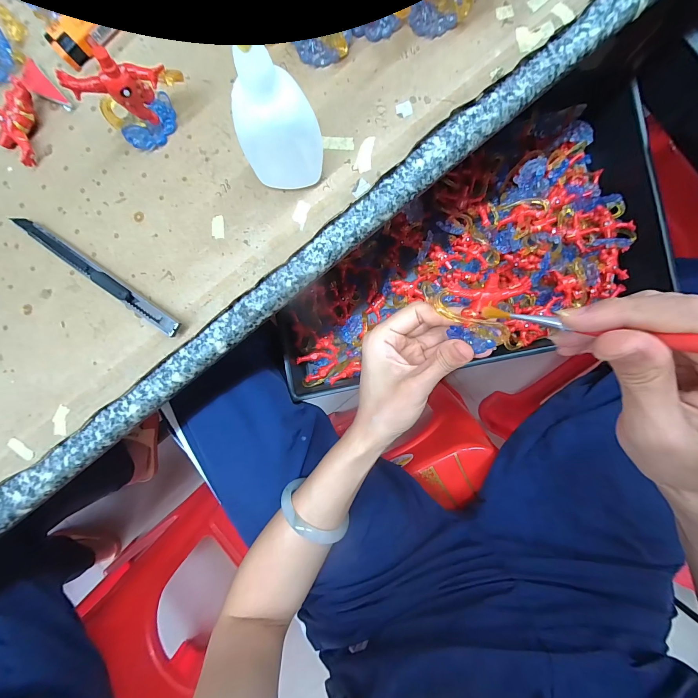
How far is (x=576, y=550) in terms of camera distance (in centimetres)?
34.0

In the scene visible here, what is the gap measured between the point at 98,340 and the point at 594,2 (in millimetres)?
404

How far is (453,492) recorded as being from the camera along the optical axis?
44.5 cm

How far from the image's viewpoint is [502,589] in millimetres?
294

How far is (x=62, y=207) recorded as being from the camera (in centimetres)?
21.3

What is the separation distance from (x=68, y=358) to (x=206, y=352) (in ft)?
0.302

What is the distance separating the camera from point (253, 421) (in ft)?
1.040

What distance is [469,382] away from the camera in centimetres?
93.2

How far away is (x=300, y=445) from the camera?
1.091ft

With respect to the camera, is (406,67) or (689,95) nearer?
(406,67)

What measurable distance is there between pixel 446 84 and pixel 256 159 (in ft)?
0.439

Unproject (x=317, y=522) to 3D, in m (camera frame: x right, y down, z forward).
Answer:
(-0.026, 0.145, 0.261)

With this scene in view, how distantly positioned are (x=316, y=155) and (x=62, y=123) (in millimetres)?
186

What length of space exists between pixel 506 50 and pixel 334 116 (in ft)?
0.384

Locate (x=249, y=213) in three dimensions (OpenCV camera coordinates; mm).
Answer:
(-65, -89, 204)

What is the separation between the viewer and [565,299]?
382 millimetres

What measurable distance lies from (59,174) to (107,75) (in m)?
0.087

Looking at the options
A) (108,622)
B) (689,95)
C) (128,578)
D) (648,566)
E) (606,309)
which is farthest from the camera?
(128,578)

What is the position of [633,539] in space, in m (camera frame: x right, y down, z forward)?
(0.293, 0.196, 0.320)

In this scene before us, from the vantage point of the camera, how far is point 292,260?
214 mm

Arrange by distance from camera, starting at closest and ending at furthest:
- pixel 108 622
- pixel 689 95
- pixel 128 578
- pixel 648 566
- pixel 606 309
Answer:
pixel 606 309
pixel 648 566
pixel 689 95
pixel 108 622
pixel 128 578

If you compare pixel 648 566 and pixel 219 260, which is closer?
pixel 219 260

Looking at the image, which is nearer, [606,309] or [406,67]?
[606,309]
